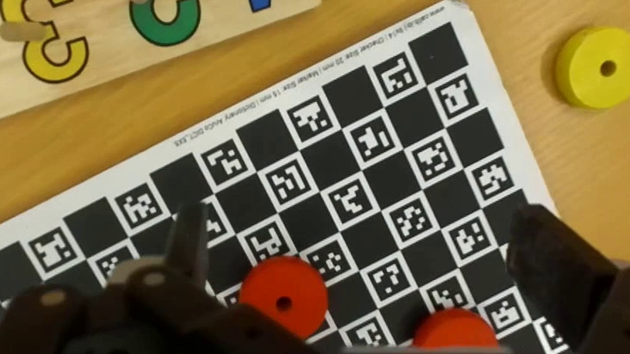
How far away does the checkered board located at (x=328, y=168) sit from the point where this was shot? Round it. Answer: 24 cm
Tell me the distance from the camera to the spot at (x=9, y=193). Round it. Answer: 22 cm
I'd like the distance from the camera to the spot at (x=429, y=167). Round it. Answer: 25 cm
